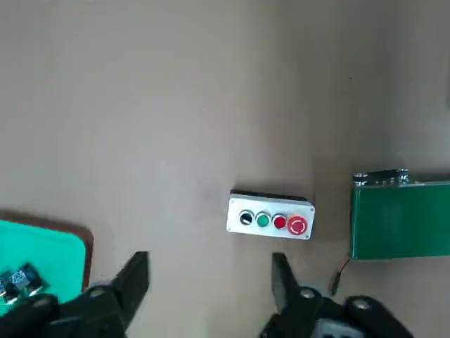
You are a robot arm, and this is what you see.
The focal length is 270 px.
Depth estimate for the green button at pixel (x=263, y=220), please. (Unit: centimeters)
53.4
Sideways distance, fingertips to the green button at pixel (x=263, y=220), in centimeters? Count right as positive.
7.5
Please say whether the emergency-stop button at pixel (x=297, y=224) lies to the right of the robot's hand. Yes or no?
Yes.
How far should I advance the hand so its fingertips are level with the emergency-stop button at pixel (x=297, y=224), in centimeters?
36.1
